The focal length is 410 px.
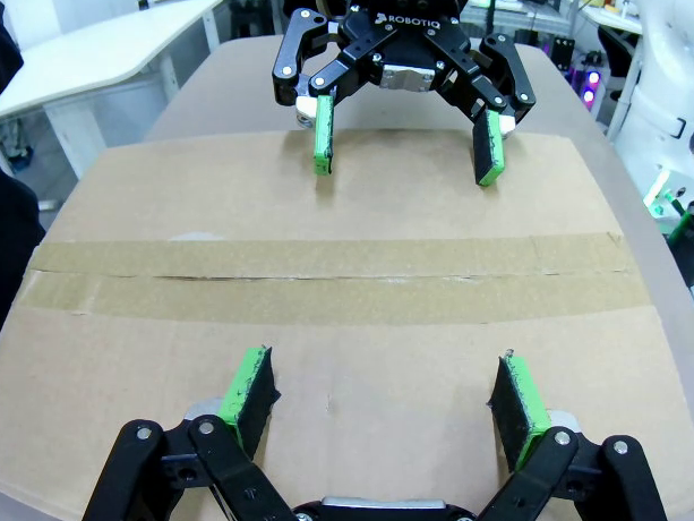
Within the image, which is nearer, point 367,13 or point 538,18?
point 367,13

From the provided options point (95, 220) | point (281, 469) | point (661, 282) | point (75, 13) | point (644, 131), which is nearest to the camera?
point (281, 469)

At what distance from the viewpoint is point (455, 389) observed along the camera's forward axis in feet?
0.482

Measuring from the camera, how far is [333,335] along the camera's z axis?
0.163 m

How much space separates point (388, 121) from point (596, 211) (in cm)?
29.5

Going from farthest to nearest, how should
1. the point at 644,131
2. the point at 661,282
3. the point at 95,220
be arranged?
the point at 644,131 > the point at 661,282 > the point at 95,220

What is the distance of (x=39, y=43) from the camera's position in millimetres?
1141

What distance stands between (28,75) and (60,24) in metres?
0.507

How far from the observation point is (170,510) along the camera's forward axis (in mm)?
91

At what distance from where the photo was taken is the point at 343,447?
133mm

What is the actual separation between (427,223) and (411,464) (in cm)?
11.8

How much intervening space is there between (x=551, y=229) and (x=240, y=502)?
18.9 centimetres

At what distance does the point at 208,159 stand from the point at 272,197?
64 millimetres

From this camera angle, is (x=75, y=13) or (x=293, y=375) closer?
(x=293, y=375)

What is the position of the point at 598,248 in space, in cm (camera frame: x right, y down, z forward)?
(13.0, -0.6, 18.6)

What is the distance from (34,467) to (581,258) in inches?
10.66

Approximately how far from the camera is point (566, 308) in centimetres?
16.4

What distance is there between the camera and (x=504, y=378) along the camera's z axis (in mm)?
124

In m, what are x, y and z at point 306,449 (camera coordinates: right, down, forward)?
(-0.014, 0.066, 0.133)

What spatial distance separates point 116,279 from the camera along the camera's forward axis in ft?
0.628

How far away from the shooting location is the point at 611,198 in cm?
36.5

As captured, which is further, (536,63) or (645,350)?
(536,63)

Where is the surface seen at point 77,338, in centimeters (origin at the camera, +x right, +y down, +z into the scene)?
(-13.2, 3.8, 16.8)
